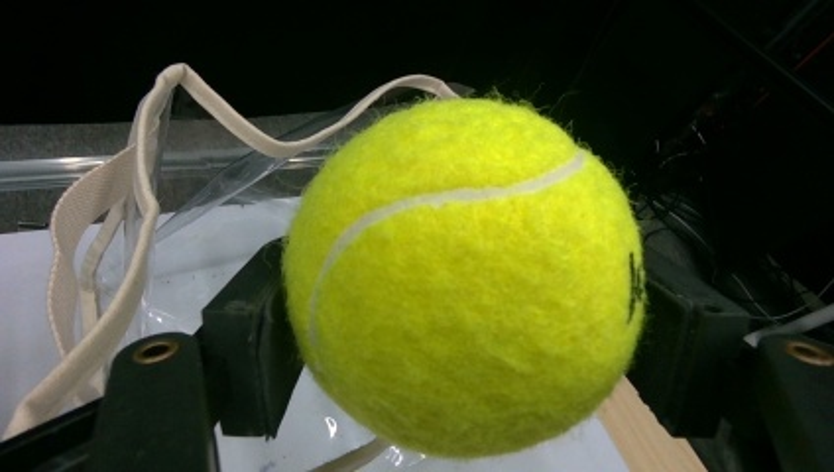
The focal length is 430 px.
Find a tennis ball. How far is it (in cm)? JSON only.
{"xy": [465, 256], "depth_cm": 5.7}
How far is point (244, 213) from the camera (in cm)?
39.4
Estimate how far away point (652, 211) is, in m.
1.663
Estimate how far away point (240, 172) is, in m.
0.248
